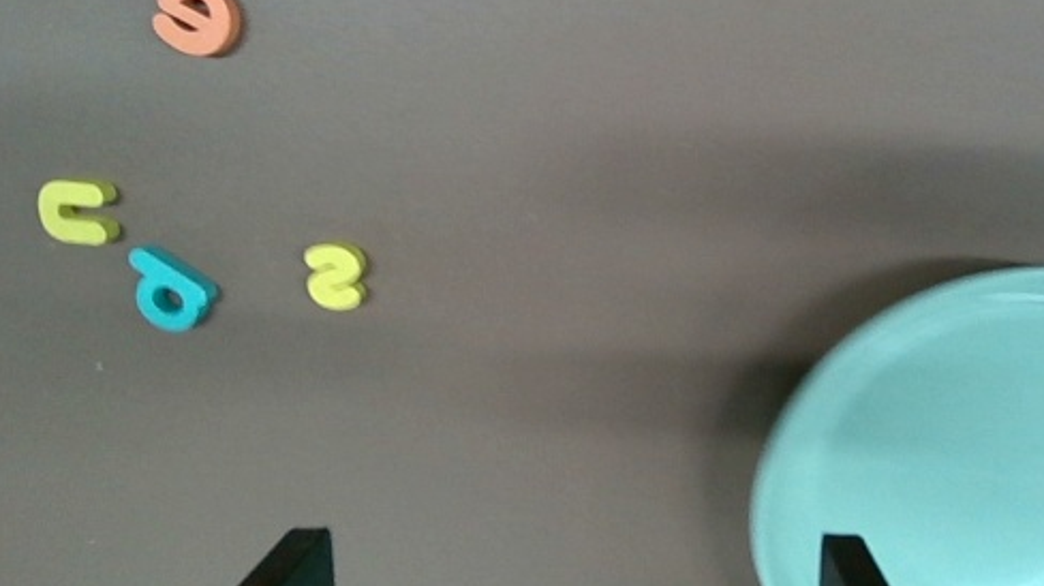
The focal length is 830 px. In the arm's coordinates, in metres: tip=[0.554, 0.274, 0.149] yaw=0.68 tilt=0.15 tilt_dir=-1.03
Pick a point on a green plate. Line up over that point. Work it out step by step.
Green plate: at (1019, 473)
Going straight down, the gripper lands at: (614, 298)
Gap right in the image ≈ 0.162 m
Gap up in the image ≈ -0.076 m
Image right, in the arm's axes = (cos(yaw), sin(yaw)) = (cos(0.68), sin(0.68)) = (0.778, 0.629)
Image up, in the arm's axes = (-sin(yaw), cos(yaw)) = (-0.629, 0.778)
Move = gap right × image right + gap up × image up = 0.162 × (0.778, 0.629) + (-0.076) × (-0.629, 0.778) = (0.174, 0.043) m
Target = tip + move = (0.554, 0.274) + (0.174, 0.043) = (0.728, 0.317) m
Distance to move = √(0.174² + 0.043²) = 0.179 m
Already lined up (within 0.02 m)? 0.179 ≥ 0.02, so no
